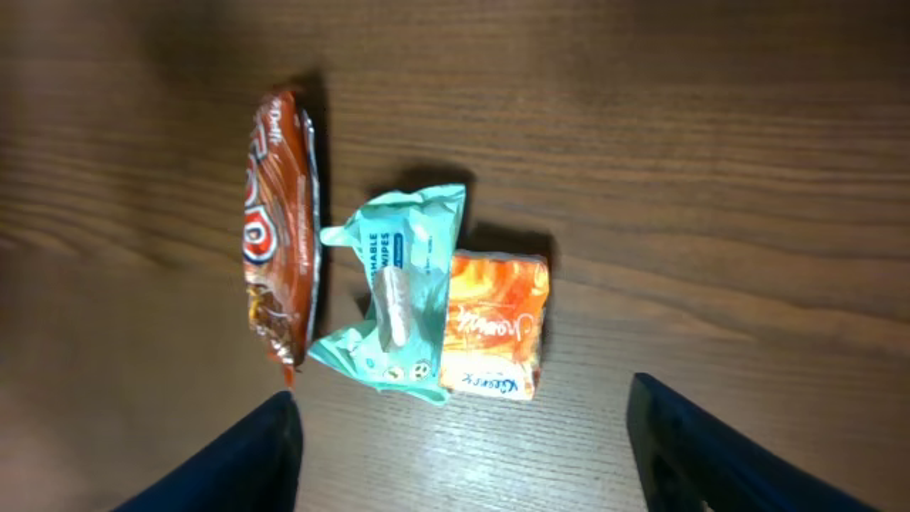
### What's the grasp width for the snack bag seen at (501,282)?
48 mm

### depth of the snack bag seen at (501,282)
233 mm

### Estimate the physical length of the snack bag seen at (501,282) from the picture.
73 mm

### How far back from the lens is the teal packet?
237 mm

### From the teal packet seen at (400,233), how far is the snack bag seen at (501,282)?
57 mm

